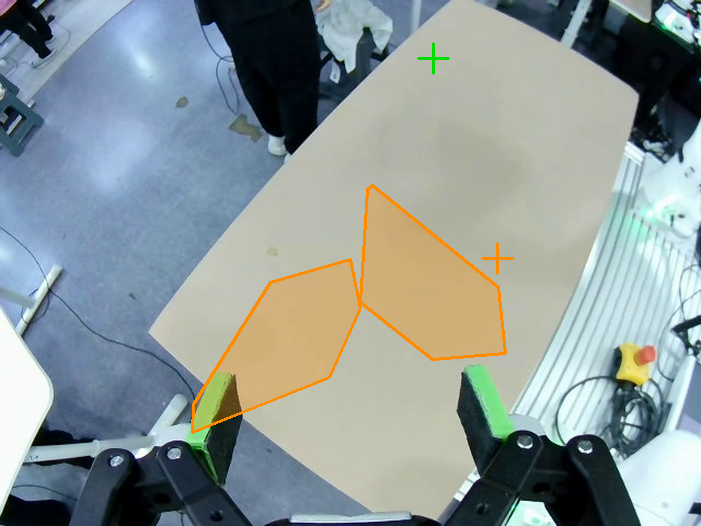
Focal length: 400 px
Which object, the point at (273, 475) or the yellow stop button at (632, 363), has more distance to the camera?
the point at (273, 475)

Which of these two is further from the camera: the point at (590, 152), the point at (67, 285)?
the point at (67, 285)

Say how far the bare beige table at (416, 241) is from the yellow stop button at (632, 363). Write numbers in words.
two feet

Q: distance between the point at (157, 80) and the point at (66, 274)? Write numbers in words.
four feet

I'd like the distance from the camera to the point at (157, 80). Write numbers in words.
seven feet

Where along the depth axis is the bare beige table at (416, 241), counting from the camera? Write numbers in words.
two feet

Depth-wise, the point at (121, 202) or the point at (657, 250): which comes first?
the point at (657, 250)

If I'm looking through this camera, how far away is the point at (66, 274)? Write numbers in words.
six feet

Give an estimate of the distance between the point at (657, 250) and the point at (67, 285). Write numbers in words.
eight feet

